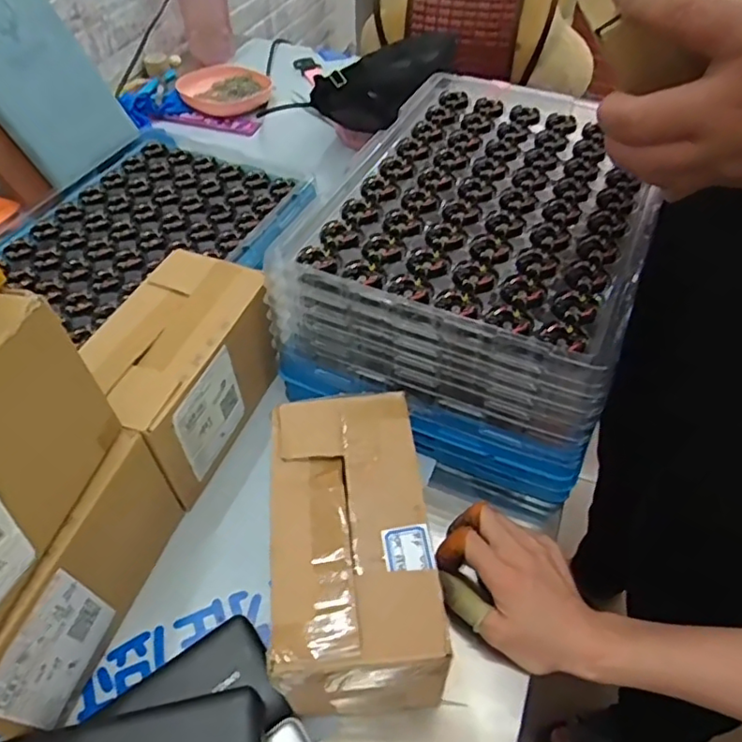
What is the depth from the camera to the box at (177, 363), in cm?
49.8
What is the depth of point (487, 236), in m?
0.517
